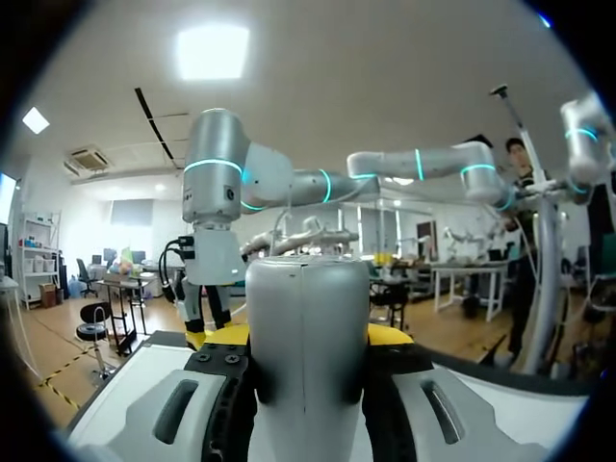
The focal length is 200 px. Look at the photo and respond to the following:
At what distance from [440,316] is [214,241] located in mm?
3293

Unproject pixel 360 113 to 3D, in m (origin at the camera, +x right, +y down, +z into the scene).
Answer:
(0.574, -1.507, 2.079)

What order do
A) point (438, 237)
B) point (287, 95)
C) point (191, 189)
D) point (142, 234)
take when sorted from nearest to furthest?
point (191, 189) → point (287, 95) → point (142, 234) → point (438, 237)

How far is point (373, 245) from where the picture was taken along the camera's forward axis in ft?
15.518

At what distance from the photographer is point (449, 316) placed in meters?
2.428

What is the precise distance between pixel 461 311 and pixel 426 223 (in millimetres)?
2655

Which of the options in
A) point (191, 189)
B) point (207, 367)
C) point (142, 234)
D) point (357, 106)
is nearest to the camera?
point (207, 367)

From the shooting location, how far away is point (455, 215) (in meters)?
3.633

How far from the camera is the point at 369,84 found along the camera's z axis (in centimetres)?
157.5

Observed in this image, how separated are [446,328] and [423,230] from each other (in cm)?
313.5

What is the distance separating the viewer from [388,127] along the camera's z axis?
2329mm

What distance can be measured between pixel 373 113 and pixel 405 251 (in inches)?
138.68

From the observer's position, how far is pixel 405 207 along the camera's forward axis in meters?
4.740

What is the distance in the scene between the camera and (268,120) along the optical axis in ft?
7.223

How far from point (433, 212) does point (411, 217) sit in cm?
63.6

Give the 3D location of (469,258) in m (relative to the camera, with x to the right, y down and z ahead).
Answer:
(2.748, 0.359, 2.803)

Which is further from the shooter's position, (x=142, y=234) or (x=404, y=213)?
(x=404, y=213)

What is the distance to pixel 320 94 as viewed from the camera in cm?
178.1

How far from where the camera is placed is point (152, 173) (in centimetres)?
281.0

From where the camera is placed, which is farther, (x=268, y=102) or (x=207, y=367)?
(x=268, y=102)

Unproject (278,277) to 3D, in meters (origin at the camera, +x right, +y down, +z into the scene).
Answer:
(-0.012, 0.014, 0.070)

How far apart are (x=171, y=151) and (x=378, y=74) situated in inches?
120.65

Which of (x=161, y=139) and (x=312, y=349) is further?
(x=161, y=139)
